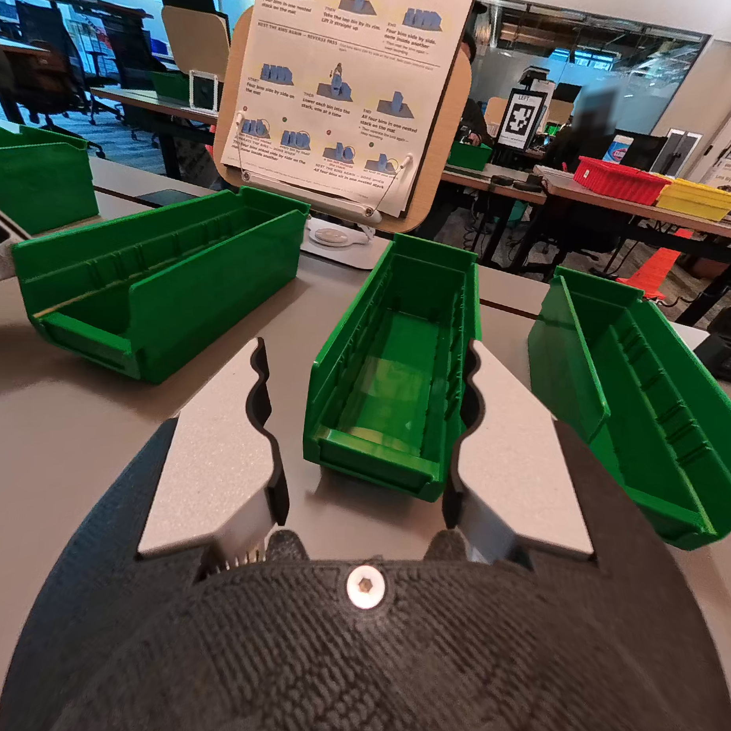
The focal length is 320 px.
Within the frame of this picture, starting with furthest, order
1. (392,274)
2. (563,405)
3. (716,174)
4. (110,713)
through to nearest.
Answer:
(716,174), (392,274), (563,405), (110,713)

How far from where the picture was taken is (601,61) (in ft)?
16.09

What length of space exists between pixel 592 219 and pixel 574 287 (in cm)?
146.9

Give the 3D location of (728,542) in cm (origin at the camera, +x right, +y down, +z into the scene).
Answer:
(30.3, 14.7, 26.4)

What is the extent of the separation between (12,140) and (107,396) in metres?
0.50

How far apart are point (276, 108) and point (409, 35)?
7.76 inches

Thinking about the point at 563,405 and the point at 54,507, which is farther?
the point at 563,405

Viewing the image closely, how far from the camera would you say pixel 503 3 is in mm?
4959

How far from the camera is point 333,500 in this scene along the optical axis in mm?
234

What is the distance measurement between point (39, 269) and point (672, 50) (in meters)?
7.82

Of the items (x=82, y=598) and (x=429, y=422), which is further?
(x=429, y=422)

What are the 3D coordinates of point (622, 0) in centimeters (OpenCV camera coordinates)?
(358.2, -506.3, 441.1)

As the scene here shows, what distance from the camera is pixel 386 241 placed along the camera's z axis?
2.140ft

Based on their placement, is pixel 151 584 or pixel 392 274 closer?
pixel 151 584

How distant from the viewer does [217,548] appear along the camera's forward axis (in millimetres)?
61

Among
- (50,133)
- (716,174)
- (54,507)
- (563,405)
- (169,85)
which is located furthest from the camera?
(169,85)

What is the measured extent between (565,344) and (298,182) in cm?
40.4

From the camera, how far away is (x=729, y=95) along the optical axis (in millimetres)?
4542

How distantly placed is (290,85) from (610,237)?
7.189 ft

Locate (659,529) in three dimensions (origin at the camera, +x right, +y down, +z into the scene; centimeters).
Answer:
(20.9, 11.6, 22.6)

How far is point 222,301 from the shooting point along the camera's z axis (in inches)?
12.79

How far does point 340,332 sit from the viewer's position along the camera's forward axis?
0.22 m

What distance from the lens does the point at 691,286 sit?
3.22 metres
